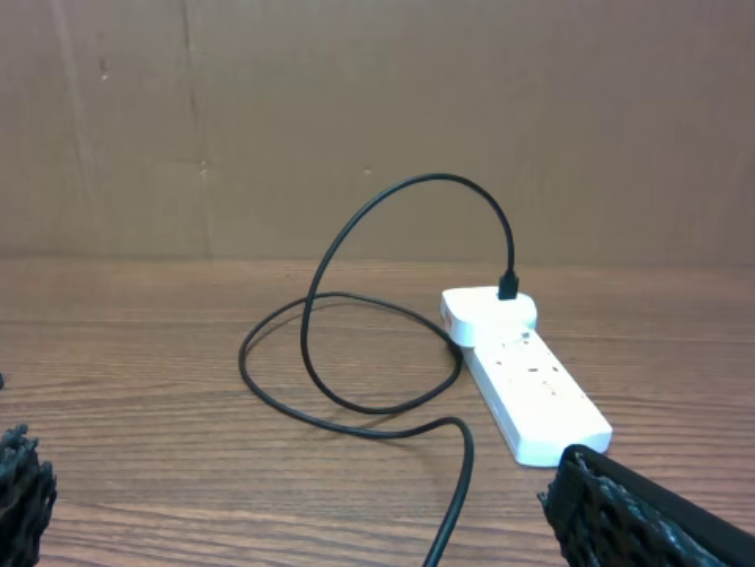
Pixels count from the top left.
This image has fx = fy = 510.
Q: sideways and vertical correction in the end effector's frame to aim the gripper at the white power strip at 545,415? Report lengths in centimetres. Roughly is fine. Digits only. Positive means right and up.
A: (16, -15)
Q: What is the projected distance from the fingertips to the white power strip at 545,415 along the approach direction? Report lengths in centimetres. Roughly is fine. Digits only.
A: 20
